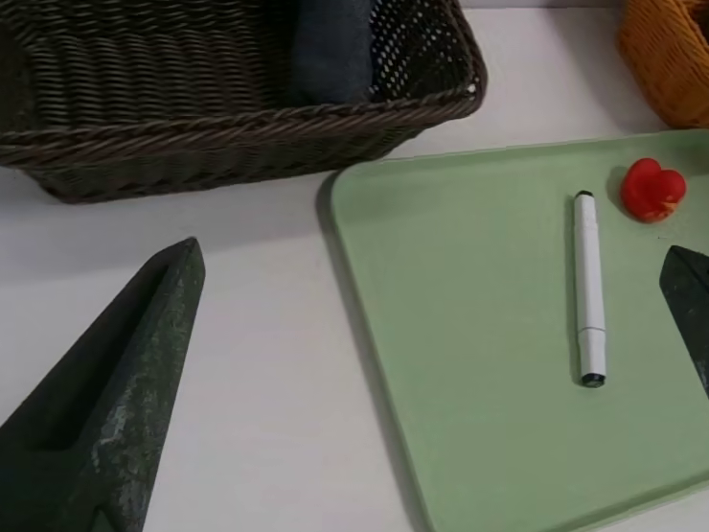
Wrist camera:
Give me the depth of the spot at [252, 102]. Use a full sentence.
As far as I can tell, the spot at [252, 102] is 450 mm from the camera.

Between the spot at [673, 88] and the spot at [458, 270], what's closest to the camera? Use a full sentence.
Looking at the spot at [673, 88] and the spot at [458, 270], the camera sits closer to the spot at [458, 270].

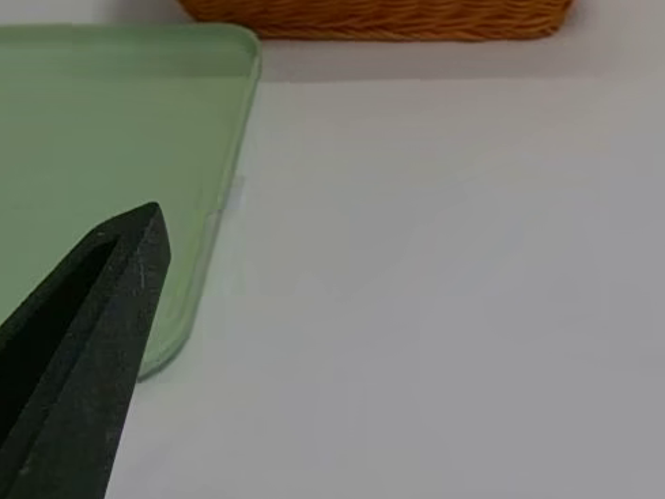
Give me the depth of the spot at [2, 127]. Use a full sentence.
As far as I can tell, the spot at [2, 127] is 488 mm from the camera.

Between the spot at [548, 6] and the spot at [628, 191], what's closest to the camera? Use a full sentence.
Looking at the spot at [548, 6] and the spot at [628, 191], the camera sits closer to the spot at [628, 191].

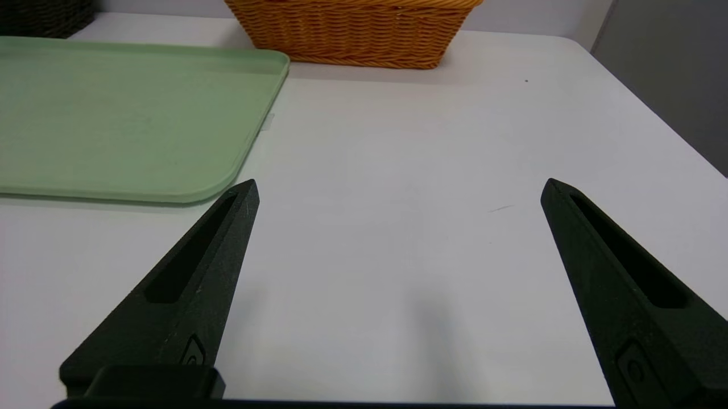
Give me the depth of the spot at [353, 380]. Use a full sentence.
As far as I can tell, the spot at [353, 380] is 174 mm from the camera.

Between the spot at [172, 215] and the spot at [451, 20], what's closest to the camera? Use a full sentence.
Looking at the spot at [172, 215] and the spot at [451, 20], the camera sits closer to the spot at [172, 215].

